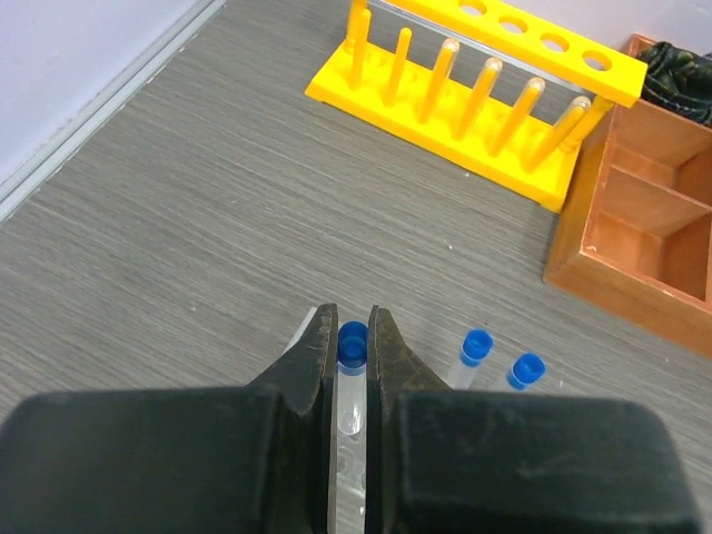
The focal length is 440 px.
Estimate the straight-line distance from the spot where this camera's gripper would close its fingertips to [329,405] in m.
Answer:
0.066

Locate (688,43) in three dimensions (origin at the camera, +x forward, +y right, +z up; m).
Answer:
(0.386, 0.297, 0.201)

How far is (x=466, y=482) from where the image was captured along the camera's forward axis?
31 mm

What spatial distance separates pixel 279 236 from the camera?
31.2cm

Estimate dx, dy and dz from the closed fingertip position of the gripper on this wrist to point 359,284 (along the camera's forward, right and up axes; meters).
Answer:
(0.154, 0.005, 0.006)

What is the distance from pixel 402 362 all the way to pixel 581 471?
66mm

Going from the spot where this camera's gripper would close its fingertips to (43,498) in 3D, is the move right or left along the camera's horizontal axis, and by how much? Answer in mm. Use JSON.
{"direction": "left", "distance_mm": 19}

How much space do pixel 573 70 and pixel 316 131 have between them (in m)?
0.193

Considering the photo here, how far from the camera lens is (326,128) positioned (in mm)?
361

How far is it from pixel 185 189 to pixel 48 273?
0.339ft

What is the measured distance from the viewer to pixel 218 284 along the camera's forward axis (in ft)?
0.952

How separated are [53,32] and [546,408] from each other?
0.417 meters

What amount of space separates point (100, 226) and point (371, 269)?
7.45 inches

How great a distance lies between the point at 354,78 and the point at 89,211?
0.225 metres

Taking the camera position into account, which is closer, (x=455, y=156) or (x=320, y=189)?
(x=320, y=189)

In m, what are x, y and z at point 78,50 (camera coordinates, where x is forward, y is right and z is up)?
(0.345, -0.223, 0.175)

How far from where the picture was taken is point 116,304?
27.5 cm

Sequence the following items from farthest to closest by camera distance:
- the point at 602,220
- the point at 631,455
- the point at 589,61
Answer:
the point at 602,220 > the point at 589,61 > the point at 631,455

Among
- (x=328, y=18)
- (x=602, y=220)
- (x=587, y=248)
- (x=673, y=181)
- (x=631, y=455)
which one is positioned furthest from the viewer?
(x=328, y=18)

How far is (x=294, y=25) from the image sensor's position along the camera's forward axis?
0.412m

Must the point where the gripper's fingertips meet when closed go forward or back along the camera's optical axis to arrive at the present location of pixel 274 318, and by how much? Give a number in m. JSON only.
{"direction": "forward", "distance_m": 0.136}

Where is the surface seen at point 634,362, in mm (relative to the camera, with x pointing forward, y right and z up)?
(305, 197, -66)

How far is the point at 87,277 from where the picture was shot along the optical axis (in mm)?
281

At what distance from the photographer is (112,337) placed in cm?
26.6

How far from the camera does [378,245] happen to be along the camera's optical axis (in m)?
0.319

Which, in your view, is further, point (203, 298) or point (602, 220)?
point (602, 220)

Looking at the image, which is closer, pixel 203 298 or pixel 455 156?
pixel 203 298
